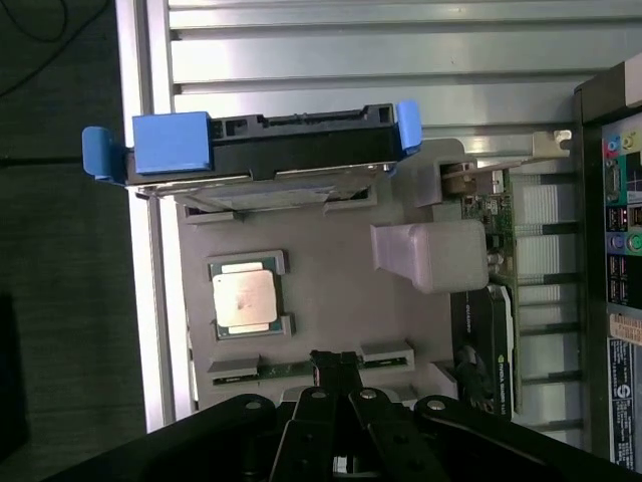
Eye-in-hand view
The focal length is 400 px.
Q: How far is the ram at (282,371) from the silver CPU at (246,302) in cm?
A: 5.6
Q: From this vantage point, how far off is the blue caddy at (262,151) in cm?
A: 14.1
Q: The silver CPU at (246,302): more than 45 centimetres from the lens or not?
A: no
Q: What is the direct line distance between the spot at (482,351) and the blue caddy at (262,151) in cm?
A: 18.2
